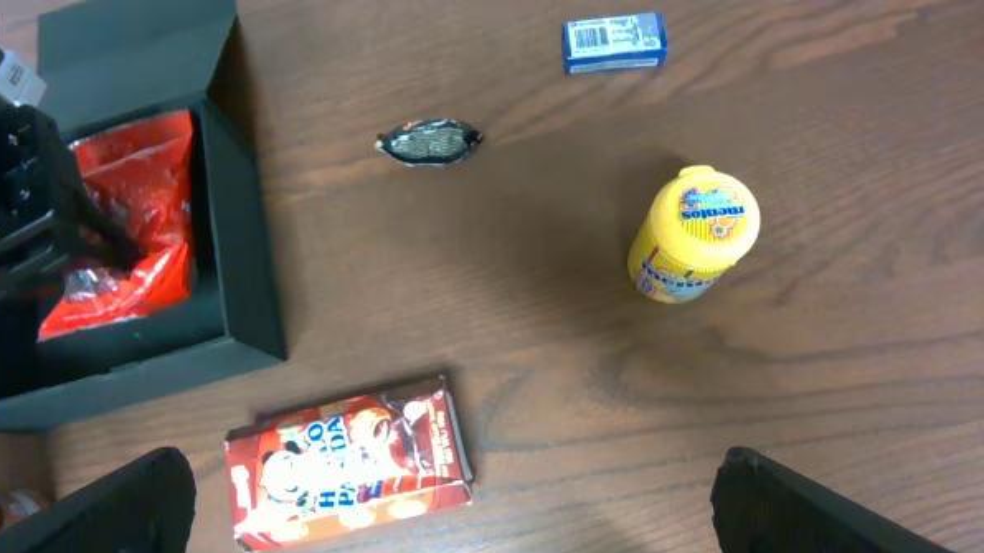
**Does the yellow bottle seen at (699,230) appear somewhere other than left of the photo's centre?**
Yes

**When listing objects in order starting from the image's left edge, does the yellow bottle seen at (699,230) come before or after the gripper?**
After

